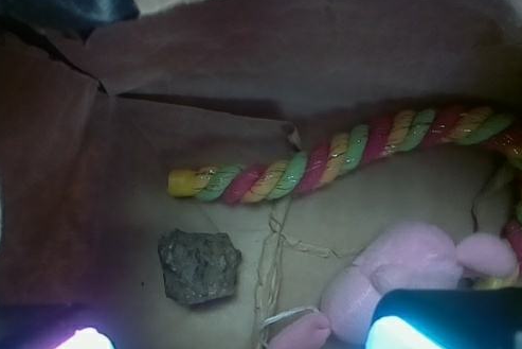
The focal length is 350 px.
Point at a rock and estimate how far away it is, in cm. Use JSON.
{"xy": [198, 261], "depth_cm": 14.6}
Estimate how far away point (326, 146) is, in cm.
15.3
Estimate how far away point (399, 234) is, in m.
0.140
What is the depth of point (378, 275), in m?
0.135
